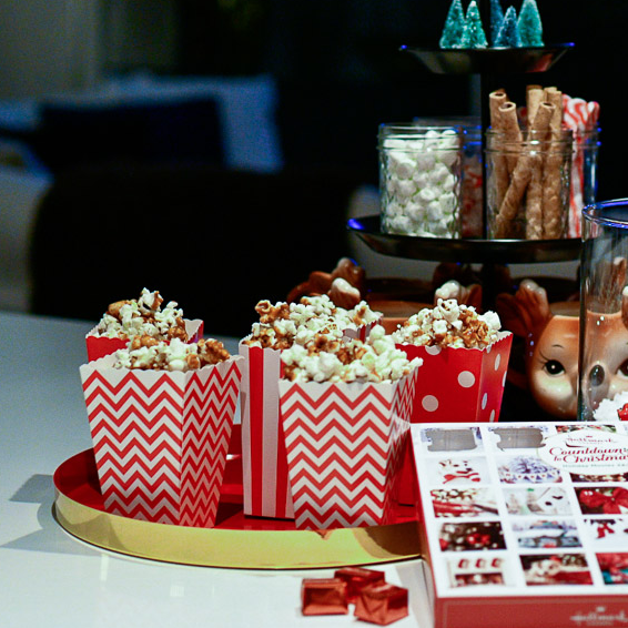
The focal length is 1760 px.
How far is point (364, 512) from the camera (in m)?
1.39
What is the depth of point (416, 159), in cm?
165.9
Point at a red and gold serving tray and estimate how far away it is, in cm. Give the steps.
Position in the image: (226, 528)
Edges: (57, 508), (417, 553)
Apparent size = sqrt((417 - 57)**2 + (553 - 508)**2) = 363 px
True size ~ 28.2 cm
Depth = focal length * true size / apparent size = 1760 * 28.2 / 363 = 136.7 cm
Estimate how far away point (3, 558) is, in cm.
138.1
